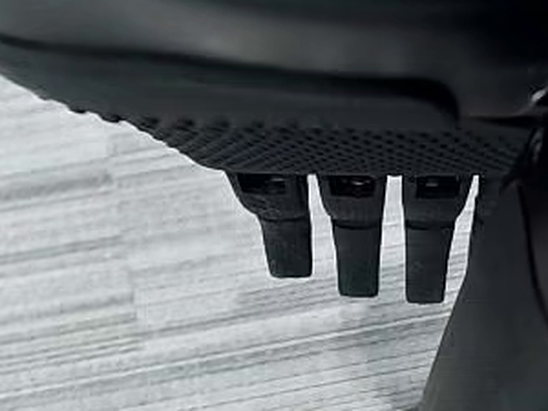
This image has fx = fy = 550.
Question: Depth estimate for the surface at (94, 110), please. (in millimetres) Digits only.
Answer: 75

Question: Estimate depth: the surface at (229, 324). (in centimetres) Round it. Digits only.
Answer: 59

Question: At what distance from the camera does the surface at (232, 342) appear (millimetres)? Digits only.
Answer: 580

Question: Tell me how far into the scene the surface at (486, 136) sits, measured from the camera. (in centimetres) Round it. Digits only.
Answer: 7

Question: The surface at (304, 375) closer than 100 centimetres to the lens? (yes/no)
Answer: Yes

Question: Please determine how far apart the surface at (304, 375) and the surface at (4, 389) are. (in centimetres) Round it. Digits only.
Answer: 30

